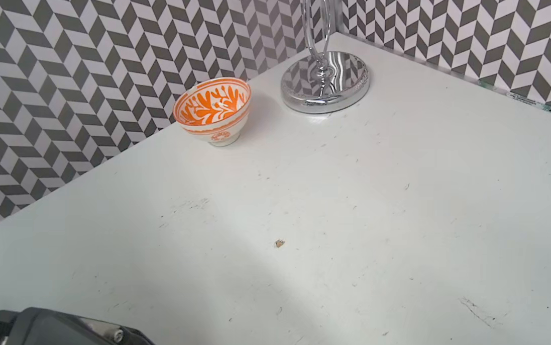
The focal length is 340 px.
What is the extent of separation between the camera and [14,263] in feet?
1.387

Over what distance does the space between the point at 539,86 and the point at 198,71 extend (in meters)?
0.517

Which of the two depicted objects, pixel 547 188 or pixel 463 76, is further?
pixel 463 76

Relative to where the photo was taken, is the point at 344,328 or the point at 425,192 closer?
the point at 344,328

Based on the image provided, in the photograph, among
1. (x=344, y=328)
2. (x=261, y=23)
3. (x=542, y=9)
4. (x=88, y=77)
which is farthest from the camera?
(x=261, y=23)

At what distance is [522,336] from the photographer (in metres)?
0.266

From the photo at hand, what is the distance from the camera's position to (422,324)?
0.936ft

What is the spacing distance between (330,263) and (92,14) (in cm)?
45.5

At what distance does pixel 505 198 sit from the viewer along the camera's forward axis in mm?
371

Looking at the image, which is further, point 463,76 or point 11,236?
point 463,76

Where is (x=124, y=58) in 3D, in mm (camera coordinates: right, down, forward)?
(-231, -160, 545)

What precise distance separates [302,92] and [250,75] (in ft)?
0.543

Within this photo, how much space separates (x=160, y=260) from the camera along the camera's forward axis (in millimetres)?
383

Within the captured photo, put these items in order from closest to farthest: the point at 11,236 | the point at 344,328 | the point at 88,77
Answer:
the point at 344,328
the point at 11,236
the point at 88,77

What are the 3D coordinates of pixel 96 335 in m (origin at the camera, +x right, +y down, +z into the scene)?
(-0.080, 0.069, 0.146)

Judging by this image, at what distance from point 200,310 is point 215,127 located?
0.754ft

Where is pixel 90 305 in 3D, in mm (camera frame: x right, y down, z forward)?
(-199, 135, 355)

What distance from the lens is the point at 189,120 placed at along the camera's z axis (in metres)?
0.511

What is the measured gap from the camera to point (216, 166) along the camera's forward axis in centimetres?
49.0

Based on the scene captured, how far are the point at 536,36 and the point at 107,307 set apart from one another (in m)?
0.588

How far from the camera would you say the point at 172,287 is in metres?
0.354

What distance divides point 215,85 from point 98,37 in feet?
0.570

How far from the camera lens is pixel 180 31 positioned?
0.577m
